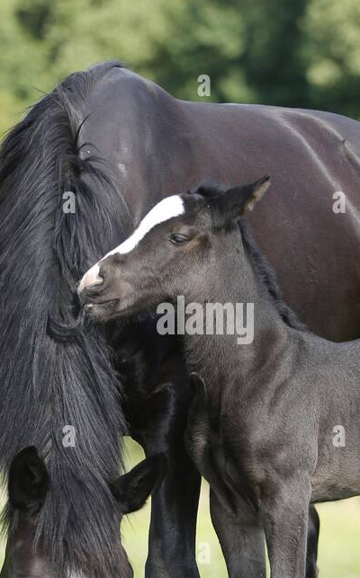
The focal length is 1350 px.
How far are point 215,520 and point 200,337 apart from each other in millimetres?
901

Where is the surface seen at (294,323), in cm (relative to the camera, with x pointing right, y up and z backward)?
(50, -15, -591)

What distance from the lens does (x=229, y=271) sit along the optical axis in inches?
222

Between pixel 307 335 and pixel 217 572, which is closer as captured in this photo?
pixel 307 335

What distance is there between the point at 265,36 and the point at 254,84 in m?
1.80

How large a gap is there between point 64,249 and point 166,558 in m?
1.49

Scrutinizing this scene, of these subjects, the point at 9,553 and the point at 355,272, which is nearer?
the point at 9,553

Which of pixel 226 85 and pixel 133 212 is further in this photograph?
pixel 226 85

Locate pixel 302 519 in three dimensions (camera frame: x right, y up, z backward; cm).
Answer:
(51, -96, -560)

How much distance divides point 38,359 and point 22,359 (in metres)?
0.10

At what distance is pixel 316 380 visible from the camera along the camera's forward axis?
5782 mm

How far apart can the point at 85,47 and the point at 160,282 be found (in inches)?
1713

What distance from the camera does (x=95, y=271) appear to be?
5182 millimetres

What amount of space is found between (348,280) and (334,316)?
0.23 m

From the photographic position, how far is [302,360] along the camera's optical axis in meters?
5.80

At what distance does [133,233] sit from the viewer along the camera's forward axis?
5.63 metres

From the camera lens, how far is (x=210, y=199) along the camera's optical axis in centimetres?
551

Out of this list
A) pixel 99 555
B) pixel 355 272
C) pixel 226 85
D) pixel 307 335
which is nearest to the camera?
pixel 99 555

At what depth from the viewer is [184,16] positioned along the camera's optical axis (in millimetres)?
48632

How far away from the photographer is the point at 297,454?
5615 mm

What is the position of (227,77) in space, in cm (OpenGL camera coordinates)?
(164, 729, -4716)

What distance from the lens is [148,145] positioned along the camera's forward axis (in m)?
6.20

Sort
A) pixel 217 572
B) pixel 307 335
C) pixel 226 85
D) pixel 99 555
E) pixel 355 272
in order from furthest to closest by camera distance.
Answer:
1. pixel 226 85
2. pixel 217 572
3. pixel 355 272
4. pixel 307 335
5. pixel 99 555
